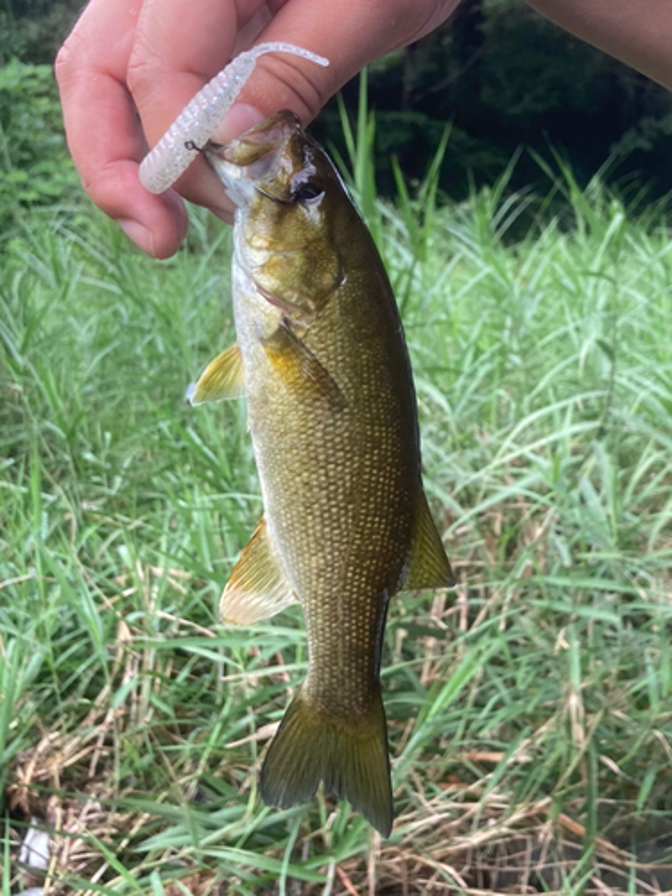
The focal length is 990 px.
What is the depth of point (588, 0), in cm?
34.6
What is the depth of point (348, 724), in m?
0.280
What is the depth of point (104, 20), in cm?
32.4
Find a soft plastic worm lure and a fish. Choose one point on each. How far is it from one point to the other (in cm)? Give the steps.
Soft plastic worm lure: at (205, 117), depth ~ 25.7 cm
Fish: at (323, 456), depth ~ 27.3 cm
Gap across the image ~ 9.4 cm
Depth gap = 27.3 - 25.7 = 1.6 cm
Distance = sqrt(gap across the image**2 + depth gap**2) = sqrt(9.4**2 + 1.6**2) = 9.5 cm
